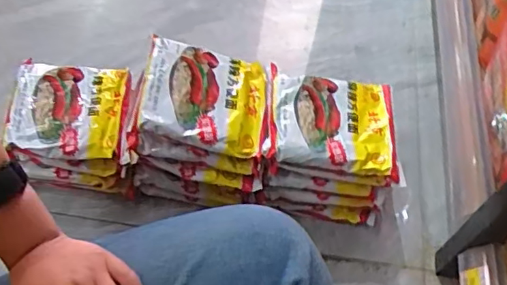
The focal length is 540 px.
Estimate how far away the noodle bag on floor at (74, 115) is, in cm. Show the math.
Edges: (9, 109), (126, 109)
True size ≈ 14.3 cm
Size in the image = 126 − 9 = 117 px
Depth = focal length × true size / size in the image = 540 × 14.3 / 117 = 66.0 cm
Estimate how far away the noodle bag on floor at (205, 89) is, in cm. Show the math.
Edges: (144, 84), (267, 117)
True size ≈ 14.5 cm
Size in the image = √((267 − 144)² + (117 − 84)²) = 127 px
Depth = focal length × true size / size in the image = 540 × 14.5 / 127 = 61.7 cm
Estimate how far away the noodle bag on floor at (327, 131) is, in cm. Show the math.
Edges: (276, 125), (393, 125)
True size ≈ 14.0 cm
Size in the image = 393 − 276 = 117 px
Depth = focal length × true size / size in the image = 540 × 14.0 / 117 = 64.6 cm
